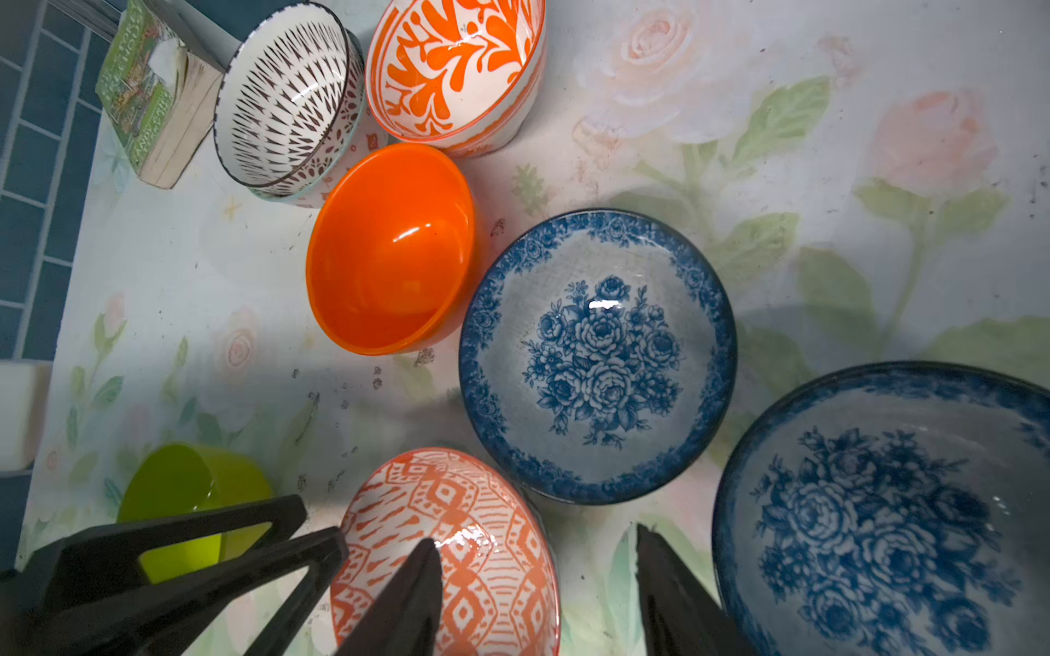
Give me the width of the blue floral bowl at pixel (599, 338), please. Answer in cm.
11.5 cm

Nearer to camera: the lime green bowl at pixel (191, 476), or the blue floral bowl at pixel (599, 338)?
the blue floral bowl

